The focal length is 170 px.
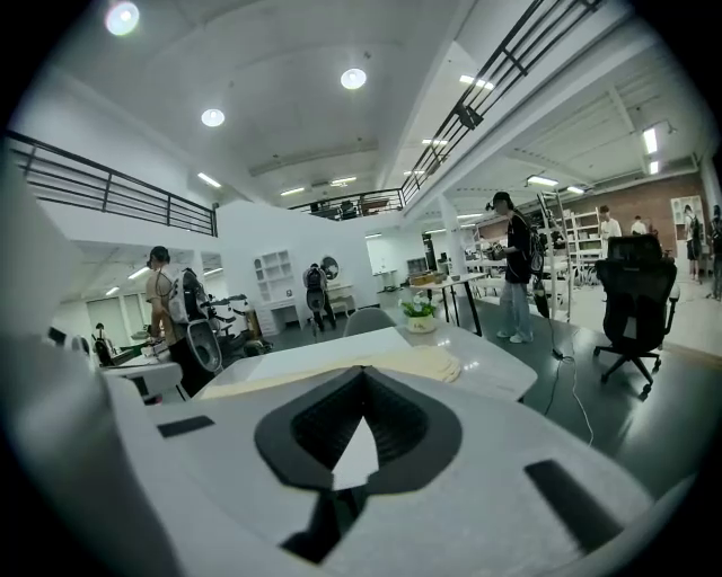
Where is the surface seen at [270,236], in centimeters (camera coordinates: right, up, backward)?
(-237.9, 120.8, -400.5)

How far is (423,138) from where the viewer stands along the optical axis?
5.20 meters

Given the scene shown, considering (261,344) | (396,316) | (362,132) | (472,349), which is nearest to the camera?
(472,349)

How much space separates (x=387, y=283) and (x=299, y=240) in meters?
3.63

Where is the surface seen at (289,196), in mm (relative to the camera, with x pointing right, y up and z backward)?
(-3876, 4585, -8085)

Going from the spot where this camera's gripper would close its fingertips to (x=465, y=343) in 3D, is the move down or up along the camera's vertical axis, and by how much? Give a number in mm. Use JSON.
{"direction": "down", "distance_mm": 183}

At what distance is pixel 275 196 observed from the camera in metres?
7.98

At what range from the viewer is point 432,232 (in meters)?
6.52

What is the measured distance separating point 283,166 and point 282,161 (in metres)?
0.20

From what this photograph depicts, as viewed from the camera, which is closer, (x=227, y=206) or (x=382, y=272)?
(x=227, y=206)

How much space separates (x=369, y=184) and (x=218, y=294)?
8.85m

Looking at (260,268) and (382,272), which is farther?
(382,272)

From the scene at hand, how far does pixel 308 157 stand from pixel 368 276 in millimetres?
5926

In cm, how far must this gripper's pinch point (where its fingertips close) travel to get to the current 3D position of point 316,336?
325.0

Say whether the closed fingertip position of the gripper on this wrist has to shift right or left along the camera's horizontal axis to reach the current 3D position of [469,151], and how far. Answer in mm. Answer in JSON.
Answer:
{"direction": "right", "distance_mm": 1789}

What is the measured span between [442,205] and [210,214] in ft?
20.74

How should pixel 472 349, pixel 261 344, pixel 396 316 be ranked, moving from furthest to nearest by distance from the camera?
pixel 396 316 → pixel 261 344 → pixel 472 349

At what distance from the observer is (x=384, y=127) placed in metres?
4.83

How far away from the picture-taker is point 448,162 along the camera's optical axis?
105.46 inches

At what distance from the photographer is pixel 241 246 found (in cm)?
392.5

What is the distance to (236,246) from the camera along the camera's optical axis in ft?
12.84

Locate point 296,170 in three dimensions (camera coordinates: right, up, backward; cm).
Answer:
(-300.5, 509.7, -663.3)

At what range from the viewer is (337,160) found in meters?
6.56

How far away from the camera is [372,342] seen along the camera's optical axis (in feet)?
2.63

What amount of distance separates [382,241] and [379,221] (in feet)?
2.97

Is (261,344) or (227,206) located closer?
(261,344)

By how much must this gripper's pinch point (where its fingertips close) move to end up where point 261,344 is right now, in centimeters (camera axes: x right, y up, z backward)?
(-177.6, -103.3, -254.3)
